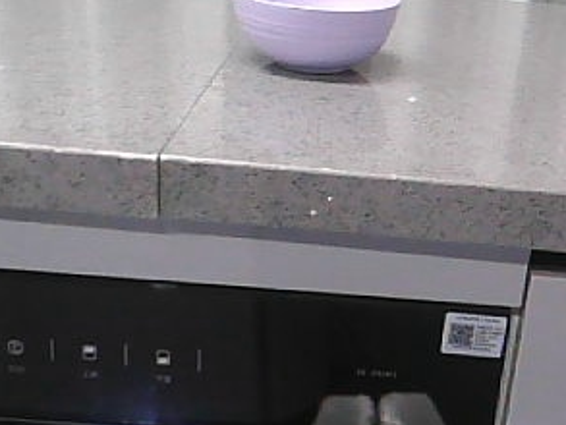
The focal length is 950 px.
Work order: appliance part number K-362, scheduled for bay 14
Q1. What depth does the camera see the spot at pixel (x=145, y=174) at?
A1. Its depth is about 57.1 centimeters.

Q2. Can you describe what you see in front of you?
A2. A light purple bowl sits on a grey speckled countertop, above a black appliance panel with small icons and a white label, with the tips of a gripper at the bottom edge.

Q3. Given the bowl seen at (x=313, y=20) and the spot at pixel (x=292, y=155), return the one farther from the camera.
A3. The farther one is the bowl seen at (x=313, y=20).

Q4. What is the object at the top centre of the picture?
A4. A light purple bowl

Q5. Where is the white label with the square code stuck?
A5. On the black panel

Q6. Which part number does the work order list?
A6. K-362

